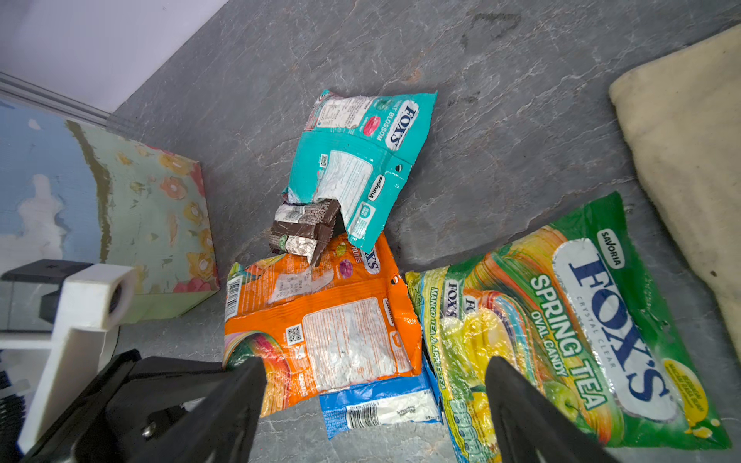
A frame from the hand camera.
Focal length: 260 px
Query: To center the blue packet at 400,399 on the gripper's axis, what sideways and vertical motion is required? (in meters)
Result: Right: 0.023 meters and down: 0.129 meters
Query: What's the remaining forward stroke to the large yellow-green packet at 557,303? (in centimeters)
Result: 5.8 centimeters
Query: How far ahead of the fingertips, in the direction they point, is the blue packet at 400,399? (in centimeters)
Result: 6.7 centimeters
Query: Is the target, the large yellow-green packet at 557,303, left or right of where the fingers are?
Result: Right
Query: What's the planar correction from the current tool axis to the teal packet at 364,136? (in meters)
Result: Left: 0.006 meters and up: 0.050 meters
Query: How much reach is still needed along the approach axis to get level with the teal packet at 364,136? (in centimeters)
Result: 16.3 centimeters
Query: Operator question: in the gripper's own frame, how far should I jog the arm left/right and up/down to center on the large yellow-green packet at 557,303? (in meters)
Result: Right: 0.113 meters and down: 0.025 meters
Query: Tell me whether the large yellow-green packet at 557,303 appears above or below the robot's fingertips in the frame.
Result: Above
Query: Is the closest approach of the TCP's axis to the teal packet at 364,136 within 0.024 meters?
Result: No
